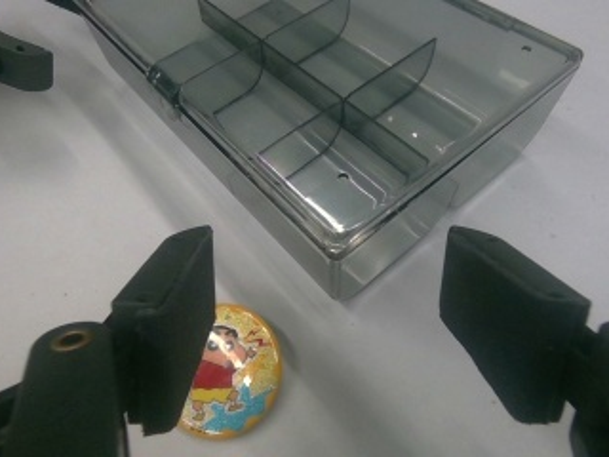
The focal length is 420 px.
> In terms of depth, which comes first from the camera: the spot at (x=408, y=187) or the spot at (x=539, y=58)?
The spot at (x=408, y=187) is the nearer one.
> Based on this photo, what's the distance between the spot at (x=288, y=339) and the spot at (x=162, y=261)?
Just about 8.2 centimeters.
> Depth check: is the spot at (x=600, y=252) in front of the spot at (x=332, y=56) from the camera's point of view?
yes
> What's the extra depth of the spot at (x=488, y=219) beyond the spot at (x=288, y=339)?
2.4 centimeters behind.
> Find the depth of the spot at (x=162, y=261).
Depth: 7.9 centimeters.
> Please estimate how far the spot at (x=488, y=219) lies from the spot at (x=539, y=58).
6.6 centimeters
